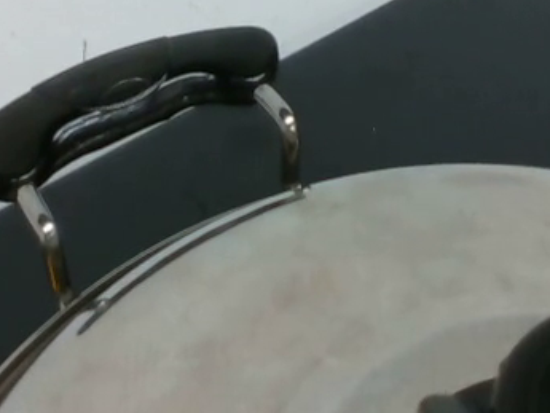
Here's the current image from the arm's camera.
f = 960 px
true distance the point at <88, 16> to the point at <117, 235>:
91 mm
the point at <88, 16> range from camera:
377 mm
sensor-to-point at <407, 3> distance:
494 mm
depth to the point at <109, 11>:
382 mm
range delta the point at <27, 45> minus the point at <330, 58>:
-99 mm
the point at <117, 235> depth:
406 mm
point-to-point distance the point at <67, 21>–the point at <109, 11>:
18 mm
